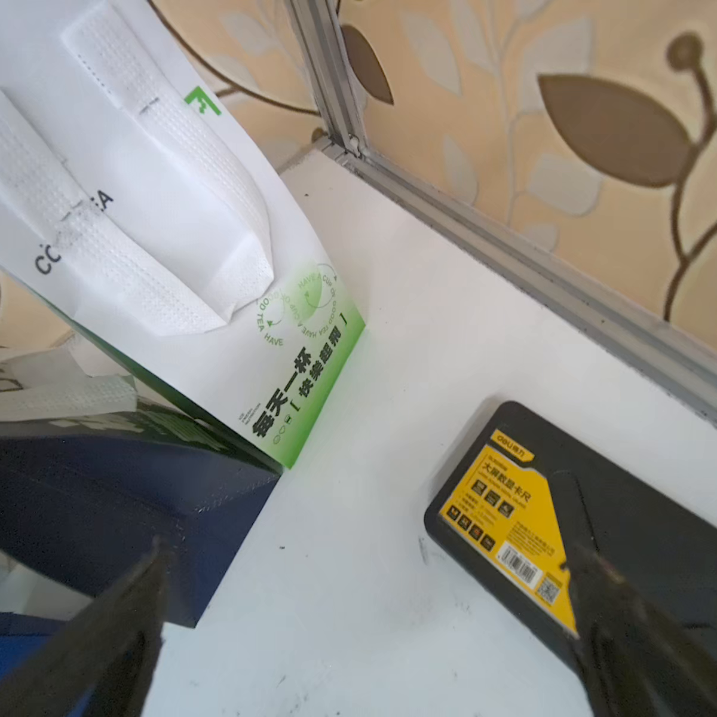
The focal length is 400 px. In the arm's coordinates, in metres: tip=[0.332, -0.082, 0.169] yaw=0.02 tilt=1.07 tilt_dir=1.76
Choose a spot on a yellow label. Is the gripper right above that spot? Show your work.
Yellow label: at (504, 512)
Where the gripper would land: (447, 614)
Offset right in the picture ≈ 0.039 m
Offset up in the picture ≈ 0.043 m
Picture right, in the arm's axes = (cos(yaw), sin(yaw)) = (cos(0.02), sin(0.02)) = (1.000, 0.020)
Picture up, in the arm's axes = (-sin(yaw), cos(yaw)) = (-0.020, 1.000)
Move = offset right × picture right + offset up × picture up = 0.039 × (1.000, 0.020) + 0.043 × (-0.020, 1.000) = (0.038, 0.044) m
Target = tip + move = (0.332, -0.082) + (0.038, 0.044) = (0.370, -0.038) m
Length of the move = √(0.038² + 0.044²) = 0.058 m
Lined up (within 0.02 m)? 0.058 ≥ 0.02, so no
